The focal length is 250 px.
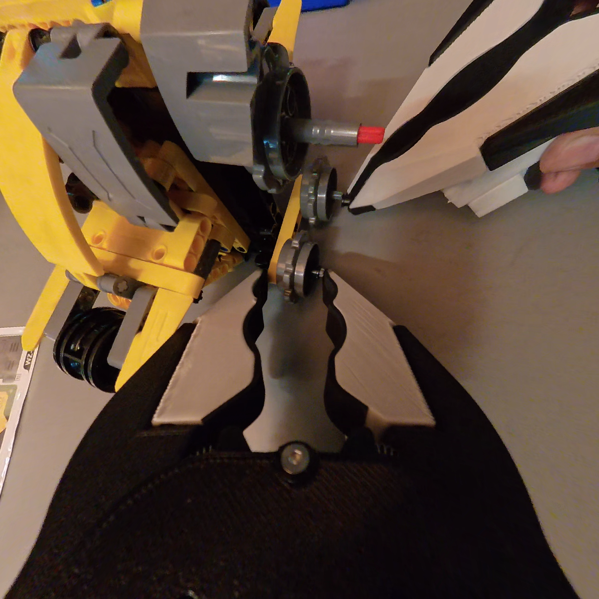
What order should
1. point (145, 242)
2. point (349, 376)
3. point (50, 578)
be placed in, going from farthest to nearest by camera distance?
point (145, 242), point (349, 376), point (50, 578)

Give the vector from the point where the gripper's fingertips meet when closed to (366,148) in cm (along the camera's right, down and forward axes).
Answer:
(4.8, -9.4, 2.9)

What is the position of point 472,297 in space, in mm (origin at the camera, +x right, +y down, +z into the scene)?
(97, -1, 142)

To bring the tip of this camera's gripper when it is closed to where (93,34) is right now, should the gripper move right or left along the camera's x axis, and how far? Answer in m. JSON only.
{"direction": "left", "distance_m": 0.045}

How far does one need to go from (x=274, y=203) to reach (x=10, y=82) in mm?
94

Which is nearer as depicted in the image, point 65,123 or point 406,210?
point 65,123

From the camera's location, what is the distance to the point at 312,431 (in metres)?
0.137

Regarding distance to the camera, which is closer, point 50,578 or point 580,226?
point 50,578

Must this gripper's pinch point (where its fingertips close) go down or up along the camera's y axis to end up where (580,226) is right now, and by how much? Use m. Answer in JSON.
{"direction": "up", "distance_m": 0.027}

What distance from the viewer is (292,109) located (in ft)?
0.260

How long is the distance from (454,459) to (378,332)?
0.042 meters

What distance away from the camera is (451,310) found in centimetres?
14.2

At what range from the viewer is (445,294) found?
14.5 cm

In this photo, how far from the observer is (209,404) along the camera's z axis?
0.066 metres

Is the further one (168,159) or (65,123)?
(168,159)

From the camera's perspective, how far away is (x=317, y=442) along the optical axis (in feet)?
0.444

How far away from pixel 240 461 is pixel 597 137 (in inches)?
6.06

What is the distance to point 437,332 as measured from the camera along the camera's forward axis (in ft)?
0.459

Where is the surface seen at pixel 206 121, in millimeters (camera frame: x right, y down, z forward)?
(-23, -45, 63)

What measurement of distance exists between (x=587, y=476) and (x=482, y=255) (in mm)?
113

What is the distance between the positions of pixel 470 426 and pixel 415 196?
10.0cm

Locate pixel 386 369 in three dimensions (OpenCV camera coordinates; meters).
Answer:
(0.027, 0.021, 0.077)

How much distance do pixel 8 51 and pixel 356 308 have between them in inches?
4.76

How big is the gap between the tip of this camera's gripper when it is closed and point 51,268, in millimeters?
204

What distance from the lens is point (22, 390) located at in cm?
17.5

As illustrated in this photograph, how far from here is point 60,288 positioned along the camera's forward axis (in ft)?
0.324

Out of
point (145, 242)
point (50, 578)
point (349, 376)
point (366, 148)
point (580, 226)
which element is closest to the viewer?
point (50, 578)
